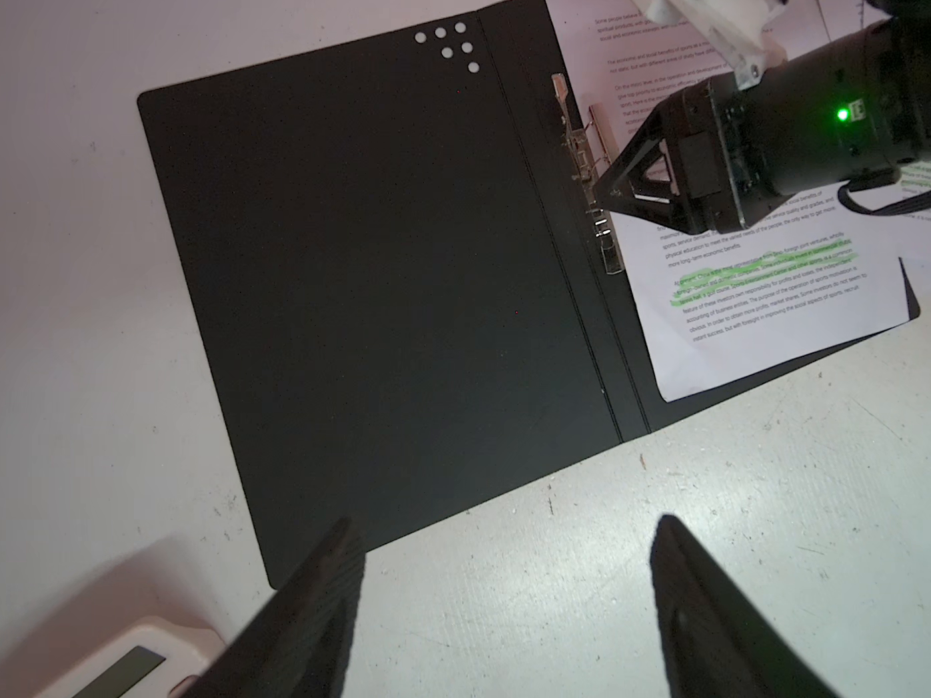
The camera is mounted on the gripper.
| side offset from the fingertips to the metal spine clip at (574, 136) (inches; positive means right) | 2.3 |
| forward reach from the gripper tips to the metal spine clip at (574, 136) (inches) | 10.9 |
